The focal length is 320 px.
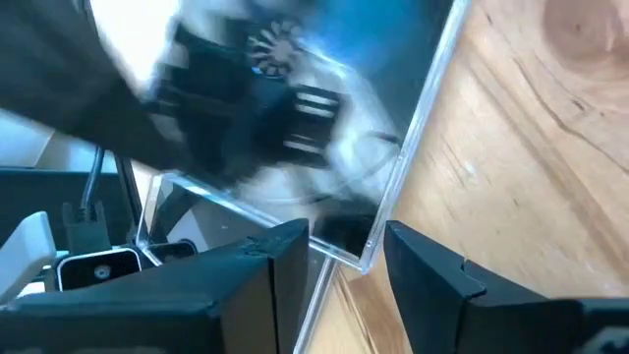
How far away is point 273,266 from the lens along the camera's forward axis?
2.65 inches

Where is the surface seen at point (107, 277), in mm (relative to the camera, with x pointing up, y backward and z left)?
(-64, -202, 136)

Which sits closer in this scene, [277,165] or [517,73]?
[517,73]

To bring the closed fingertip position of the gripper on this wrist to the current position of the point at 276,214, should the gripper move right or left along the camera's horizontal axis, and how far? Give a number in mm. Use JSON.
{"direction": "left", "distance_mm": 32}

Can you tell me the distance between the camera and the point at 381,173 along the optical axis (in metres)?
0.131

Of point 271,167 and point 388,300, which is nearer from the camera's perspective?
point 388,300

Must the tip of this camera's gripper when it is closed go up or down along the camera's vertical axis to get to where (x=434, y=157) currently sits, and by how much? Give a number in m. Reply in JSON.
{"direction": "up", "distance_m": 0.026}

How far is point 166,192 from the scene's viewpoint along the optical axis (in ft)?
0.701

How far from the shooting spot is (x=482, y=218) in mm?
104

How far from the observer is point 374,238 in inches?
5.17

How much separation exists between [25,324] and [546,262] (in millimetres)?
116

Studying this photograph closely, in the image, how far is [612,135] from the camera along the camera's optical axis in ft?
0.282

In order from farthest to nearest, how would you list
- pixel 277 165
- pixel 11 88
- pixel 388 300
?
pixel 277 165, pixel 388 300, pixel 11 88

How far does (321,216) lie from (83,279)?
0.529ft

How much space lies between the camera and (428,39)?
116 mm

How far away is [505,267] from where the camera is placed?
10.0 cm

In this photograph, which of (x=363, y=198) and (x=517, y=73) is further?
(x=363, y=198)

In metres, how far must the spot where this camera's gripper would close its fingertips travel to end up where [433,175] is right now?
0.036

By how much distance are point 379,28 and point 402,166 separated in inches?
2.19

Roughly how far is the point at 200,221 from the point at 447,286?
0.538ft

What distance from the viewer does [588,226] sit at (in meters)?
0.089

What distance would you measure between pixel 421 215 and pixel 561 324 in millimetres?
79

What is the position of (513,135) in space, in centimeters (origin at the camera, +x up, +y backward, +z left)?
(1.4, -10.0, -6.1)

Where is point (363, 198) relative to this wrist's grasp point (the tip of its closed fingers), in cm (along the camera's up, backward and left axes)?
(1.0, -2.6, -0.8)

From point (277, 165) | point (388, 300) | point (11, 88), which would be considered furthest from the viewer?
point (277, 165)

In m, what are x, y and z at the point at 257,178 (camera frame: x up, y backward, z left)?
(0.000, -0.158, 0.031)
